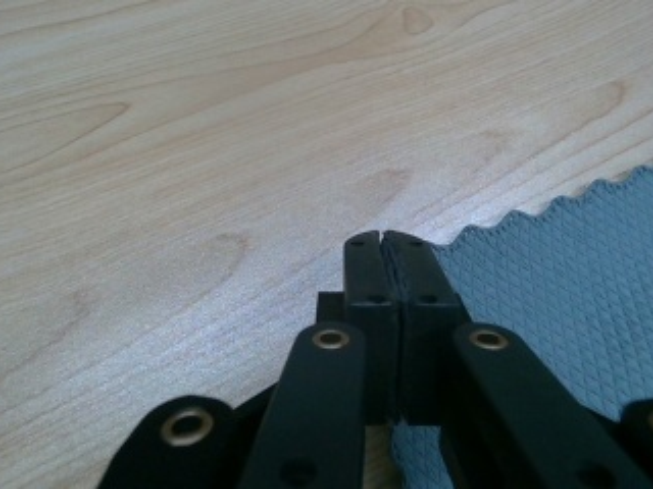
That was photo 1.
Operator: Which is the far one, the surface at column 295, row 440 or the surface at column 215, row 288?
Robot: The surface at column 215, row 288.
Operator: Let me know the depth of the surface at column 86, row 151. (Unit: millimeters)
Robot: About 137 millimeters.
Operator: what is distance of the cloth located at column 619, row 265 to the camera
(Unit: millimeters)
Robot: About 96 millimeters.
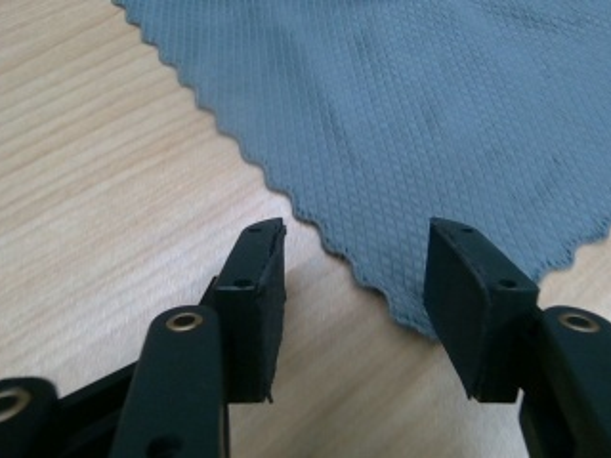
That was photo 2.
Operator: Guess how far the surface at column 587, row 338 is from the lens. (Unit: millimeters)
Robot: About 59 millimeters.
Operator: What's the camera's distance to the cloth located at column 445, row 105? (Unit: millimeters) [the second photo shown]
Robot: About 136 millimeters.
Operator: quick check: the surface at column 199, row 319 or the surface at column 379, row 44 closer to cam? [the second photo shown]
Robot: The surface at column 199, row 319.
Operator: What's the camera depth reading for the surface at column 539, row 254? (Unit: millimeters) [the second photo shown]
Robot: About 112 millimeters.
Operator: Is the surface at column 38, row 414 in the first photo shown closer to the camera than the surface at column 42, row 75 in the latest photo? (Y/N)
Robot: Y.
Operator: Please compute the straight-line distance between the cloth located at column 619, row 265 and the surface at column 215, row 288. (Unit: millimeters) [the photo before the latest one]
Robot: About 96 millimeters.
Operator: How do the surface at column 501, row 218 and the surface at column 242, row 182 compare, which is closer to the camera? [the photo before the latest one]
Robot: The surface at column 501, row 218.
